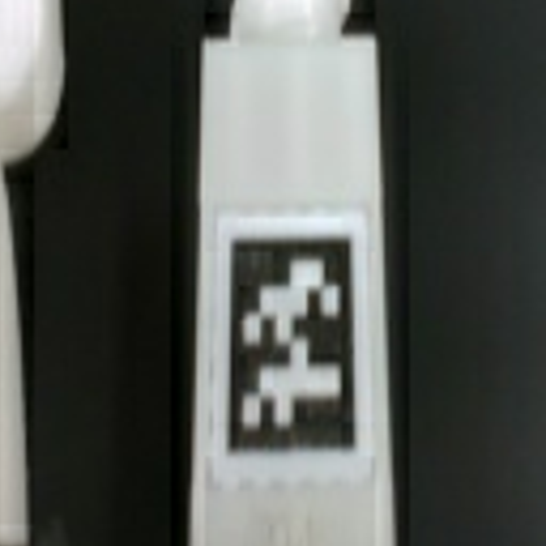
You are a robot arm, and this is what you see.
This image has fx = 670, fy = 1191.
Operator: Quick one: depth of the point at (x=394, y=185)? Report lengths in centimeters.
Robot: 14.4 centimetres.
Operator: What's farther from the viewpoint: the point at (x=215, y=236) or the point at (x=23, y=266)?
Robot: The point at (x=23, y=266).
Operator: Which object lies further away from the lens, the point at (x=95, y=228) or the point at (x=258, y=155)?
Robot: The point at (x=95, y=228).
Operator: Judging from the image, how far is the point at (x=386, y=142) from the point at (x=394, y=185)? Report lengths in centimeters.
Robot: 0.6 centimetres.
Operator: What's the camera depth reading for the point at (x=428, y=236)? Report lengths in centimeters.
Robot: 14.2 centimetres.
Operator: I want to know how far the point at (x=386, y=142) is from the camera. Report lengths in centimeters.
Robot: 14.6 centimetres.
